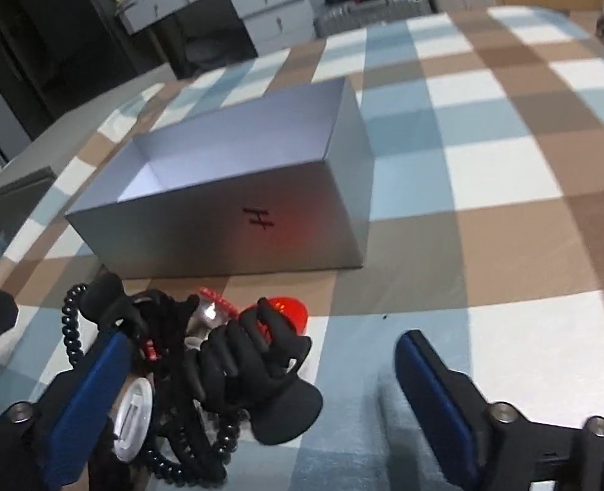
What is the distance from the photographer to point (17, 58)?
5.881 feet

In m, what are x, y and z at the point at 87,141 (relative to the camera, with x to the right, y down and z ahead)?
(-0.323, -0.157, 0.490)

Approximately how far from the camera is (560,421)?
0.100 metres

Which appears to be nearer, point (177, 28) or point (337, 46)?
point (337, 46)

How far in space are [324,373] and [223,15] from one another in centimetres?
225.6

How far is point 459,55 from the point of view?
335 mm

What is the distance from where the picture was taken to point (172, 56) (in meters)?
1.908

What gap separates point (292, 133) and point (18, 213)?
627mm

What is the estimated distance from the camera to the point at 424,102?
0.938 feet

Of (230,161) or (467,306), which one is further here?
(230,161)

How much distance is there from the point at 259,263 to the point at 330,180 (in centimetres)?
6.9

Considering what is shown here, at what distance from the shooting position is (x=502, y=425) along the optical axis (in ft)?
0.219

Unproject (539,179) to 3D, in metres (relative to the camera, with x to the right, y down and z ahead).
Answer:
(0.136, -0.035, 0.183)

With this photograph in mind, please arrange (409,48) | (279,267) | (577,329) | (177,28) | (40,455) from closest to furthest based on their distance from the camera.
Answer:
(40,455) < (577,329) < (279,267) < (409,48) < (177,28)

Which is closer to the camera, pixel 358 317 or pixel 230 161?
pixel 358 317

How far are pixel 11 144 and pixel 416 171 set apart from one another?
3.321 m

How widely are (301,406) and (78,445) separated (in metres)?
0.090

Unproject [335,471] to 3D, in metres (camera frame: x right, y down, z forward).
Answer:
(0.014, 0.082, 0.119)

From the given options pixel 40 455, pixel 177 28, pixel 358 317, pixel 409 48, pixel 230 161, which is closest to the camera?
pixel 40 455

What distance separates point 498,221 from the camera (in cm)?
17.5

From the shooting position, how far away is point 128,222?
201 millimetres

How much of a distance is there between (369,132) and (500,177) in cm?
11.5

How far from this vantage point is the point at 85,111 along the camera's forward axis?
0.668 m
